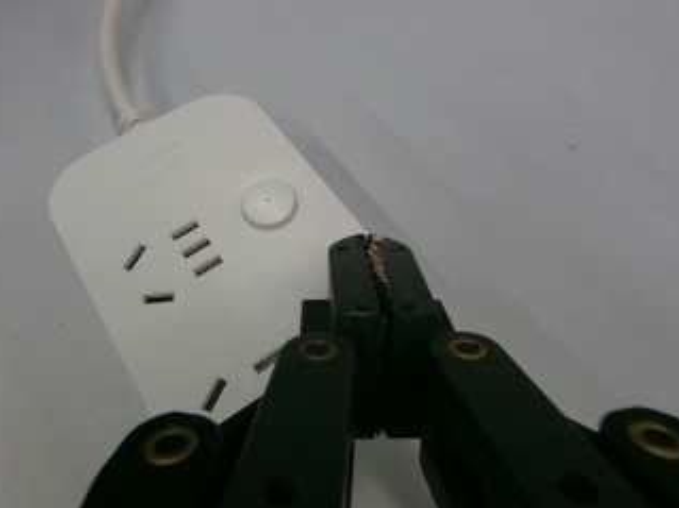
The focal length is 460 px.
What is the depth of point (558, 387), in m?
0.130
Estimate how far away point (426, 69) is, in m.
0.188
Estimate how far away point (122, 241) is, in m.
0.120
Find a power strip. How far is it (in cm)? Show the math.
Position in the image: (201, 217)
Endpoints: (101, 315), (331, 194)
Apparent span = √((331 - 101)² + (315 - 194)²) = 260 px
Actual span ≈ 6.5 cm
Depth = focal length · actual span / apparent span = 460 · 6.5 / 260 = 11.5 cm
